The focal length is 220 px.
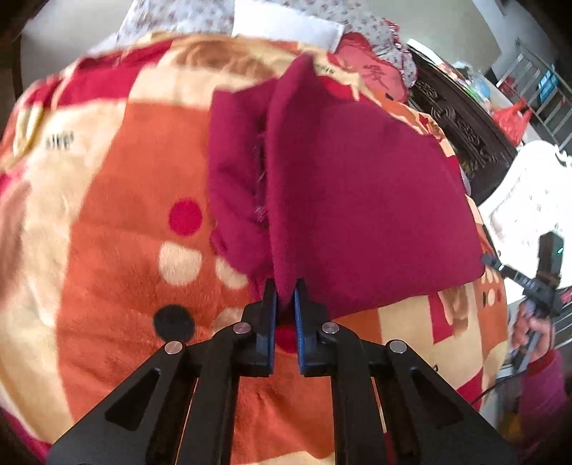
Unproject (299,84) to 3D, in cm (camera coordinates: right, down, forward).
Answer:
(1.5, -14.1, 17.3)

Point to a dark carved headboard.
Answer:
(461, 118)

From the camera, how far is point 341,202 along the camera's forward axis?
173 millimetres

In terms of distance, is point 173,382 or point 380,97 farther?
point 380,97

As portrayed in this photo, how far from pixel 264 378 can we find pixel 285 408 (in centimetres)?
2.9

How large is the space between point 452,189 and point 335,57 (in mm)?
446

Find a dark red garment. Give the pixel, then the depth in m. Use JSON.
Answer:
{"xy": [357, 200], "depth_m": 0.180}

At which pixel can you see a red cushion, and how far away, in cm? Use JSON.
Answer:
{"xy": [371, 72], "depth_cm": 65.1}

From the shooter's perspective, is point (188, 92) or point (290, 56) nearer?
point (188, 92)

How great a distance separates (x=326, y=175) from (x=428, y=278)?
153mm

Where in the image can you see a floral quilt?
[375,28]

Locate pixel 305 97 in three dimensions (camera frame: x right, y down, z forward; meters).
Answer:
(0.022, -0.131, 0.182)

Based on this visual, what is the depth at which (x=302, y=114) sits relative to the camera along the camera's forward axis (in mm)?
177

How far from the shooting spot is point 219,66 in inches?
9.50

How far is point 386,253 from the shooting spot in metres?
0.177

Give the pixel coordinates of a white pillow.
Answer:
(286, 25)

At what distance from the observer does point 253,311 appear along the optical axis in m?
0.092

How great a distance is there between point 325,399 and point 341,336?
10.6cm

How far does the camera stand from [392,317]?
0.184 metres

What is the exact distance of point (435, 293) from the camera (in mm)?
212

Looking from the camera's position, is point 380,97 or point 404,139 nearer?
point 404,139

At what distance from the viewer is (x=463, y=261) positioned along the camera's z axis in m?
0.228
